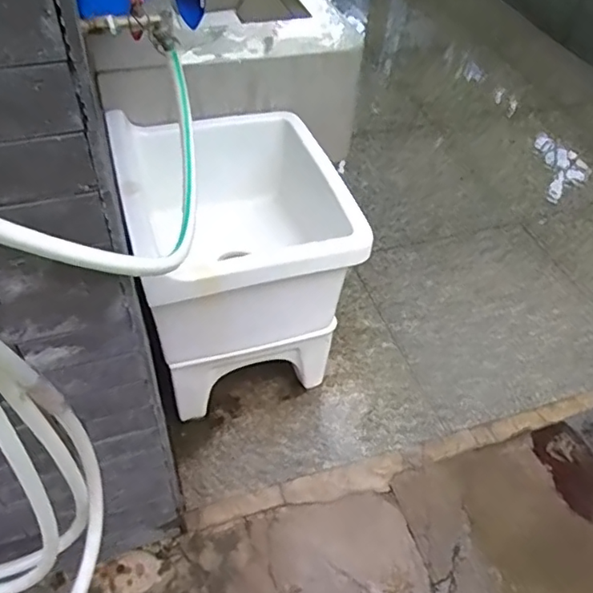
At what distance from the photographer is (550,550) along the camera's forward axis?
3.928ft

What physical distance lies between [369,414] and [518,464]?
0.344 m

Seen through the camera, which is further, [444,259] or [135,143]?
[444,259]

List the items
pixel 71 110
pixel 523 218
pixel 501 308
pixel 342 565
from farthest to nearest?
1. pixel 523 218
2. pixel 501 308
3. pixel 342 565
4. pixel 71 110

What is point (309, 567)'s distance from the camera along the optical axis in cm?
111.6

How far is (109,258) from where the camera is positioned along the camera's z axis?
55.8 cm

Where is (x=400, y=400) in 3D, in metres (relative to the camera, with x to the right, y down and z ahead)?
(0.243, 0.243, 1.368)

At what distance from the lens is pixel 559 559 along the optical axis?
1186 mm

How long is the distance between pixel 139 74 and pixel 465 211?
109.5 cm

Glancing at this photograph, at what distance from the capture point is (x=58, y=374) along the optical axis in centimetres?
68.8

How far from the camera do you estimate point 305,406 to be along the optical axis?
4.403 ft

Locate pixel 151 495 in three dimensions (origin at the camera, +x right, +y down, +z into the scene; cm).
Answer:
(-24.1, 33.2, 98.1)

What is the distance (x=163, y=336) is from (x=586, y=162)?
5.672 feet

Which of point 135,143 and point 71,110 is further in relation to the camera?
point 135,143

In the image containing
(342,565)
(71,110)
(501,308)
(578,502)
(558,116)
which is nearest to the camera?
(71,110)

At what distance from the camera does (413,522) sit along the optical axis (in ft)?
3.885

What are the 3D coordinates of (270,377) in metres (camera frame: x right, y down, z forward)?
(-0.061, 0.191, 1.377)

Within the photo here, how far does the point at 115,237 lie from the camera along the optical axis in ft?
1.898

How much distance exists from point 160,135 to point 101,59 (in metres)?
0.200

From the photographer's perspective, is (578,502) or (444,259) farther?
(444,259)

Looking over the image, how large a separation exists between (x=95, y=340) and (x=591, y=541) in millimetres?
1081

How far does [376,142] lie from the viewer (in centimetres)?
201.2

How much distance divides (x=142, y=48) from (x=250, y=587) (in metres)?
1.025
